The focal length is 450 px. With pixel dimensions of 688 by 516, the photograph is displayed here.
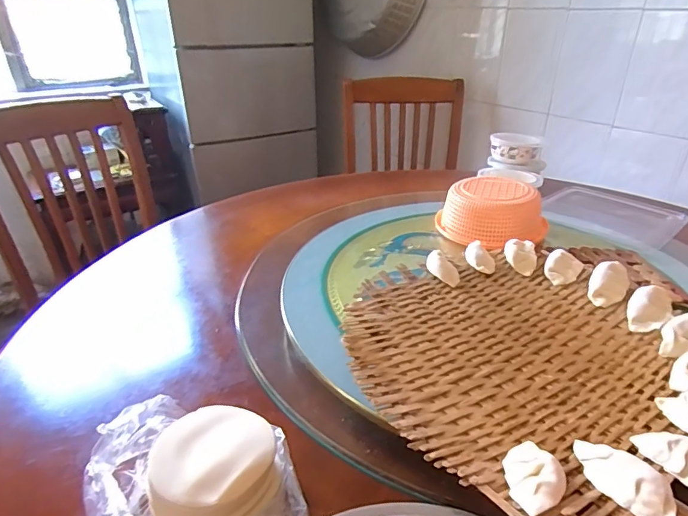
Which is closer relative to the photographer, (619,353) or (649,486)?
(649,486)

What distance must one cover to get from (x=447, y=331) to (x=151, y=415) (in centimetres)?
29.9

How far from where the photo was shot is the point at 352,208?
2.685 ft

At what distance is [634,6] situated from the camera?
3.856 ft

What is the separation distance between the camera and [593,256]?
631 mm

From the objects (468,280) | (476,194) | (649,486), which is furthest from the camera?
(476,194)

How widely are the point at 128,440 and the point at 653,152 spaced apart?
1392mm

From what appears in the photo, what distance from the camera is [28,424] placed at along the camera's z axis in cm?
44.3

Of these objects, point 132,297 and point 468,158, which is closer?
point 132,297

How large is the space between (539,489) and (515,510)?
23 millimetres

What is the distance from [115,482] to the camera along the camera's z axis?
1.199 ft

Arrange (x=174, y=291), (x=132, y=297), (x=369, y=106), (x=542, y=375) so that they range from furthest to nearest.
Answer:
(x=369, y=106) → (x=174, y=291) → (x=132, y=297) → (x=542, y=375)

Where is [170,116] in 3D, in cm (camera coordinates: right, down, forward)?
(-69.3, -56.3, 187.1)

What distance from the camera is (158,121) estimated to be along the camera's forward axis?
1845 millimetres

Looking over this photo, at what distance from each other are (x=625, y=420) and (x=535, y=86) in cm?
132.6

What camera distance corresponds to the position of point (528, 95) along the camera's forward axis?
1468mm

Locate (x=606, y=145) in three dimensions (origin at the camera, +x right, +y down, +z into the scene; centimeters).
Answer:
(76.6, -32.6, 130.9)

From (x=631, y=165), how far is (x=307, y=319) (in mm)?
1181

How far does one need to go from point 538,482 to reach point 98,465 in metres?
0.340

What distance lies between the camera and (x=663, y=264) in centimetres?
62.8

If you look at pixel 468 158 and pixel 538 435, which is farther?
pixel 468 158

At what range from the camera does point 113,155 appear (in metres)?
1.868

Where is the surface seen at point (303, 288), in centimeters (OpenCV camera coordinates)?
(-5.1, 4.0, 58.5)
